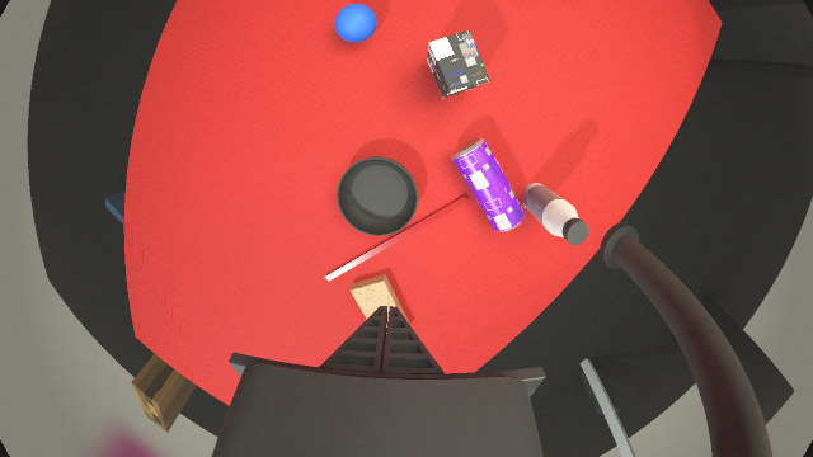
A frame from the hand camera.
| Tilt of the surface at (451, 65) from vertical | 90° |
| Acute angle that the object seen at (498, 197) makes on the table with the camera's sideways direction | 56° |
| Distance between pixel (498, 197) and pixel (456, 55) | 7.6 inches |
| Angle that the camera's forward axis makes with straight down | 23° |
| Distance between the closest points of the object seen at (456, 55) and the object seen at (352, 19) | 3.2 inches |
